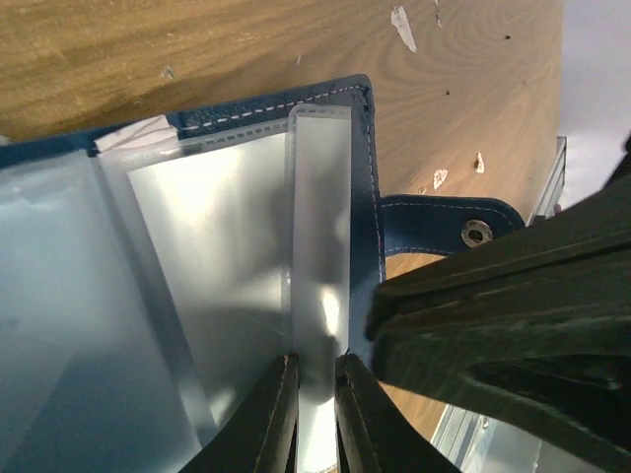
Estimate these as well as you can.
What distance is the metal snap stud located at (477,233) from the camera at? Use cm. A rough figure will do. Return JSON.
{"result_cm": 11}
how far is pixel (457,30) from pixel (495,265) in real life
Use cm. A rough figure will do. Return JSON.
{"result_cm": 17}
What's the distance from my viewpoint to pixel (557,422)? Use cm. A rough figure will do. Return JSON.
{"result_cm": 7}
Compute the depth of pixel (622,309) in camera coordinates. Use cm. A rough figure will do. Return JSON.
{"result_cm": 5}
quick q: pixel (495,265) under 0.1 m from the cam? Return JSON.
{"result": true}
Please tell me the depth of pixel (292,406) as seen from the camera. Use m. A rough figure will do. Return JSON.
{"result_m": 0.08}
